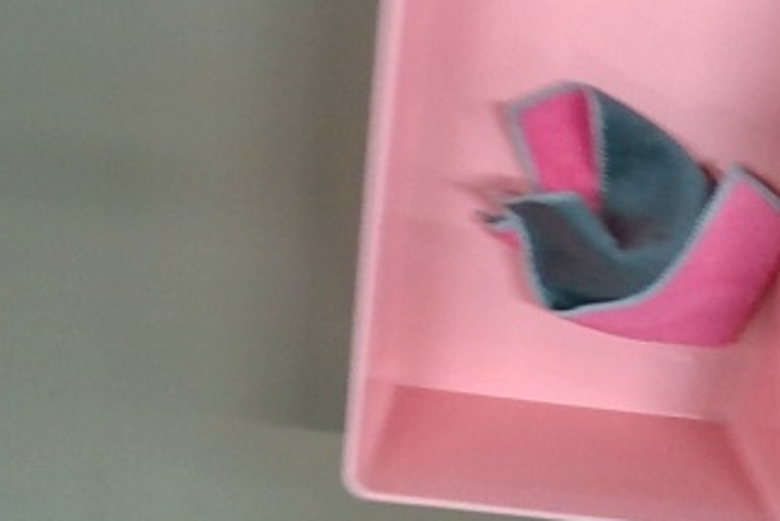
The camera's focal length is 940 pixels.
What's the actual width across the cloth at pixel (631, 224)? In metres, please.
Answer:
The real width of the cloth at pixel (631, 224) is roughly 0.16 m.
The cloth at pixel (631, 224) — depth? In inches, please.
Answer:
The estimated depth of the cloth at pixel (631, 224) from the camera is 21 in.
